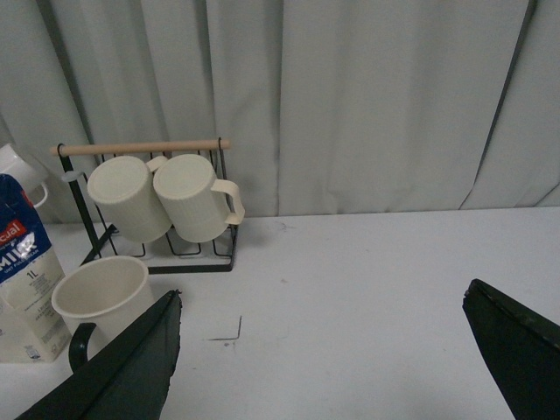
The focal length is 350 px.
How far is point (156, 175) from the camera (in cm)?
42.2
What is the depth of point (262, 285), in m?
0.48
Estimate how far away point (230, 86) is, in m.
0.47
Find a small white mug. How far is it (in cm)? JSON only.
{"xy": [108, 292], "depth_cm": 40.7}
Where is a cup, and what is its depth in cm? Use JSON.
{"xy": [191, 192], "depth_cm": 40.5}
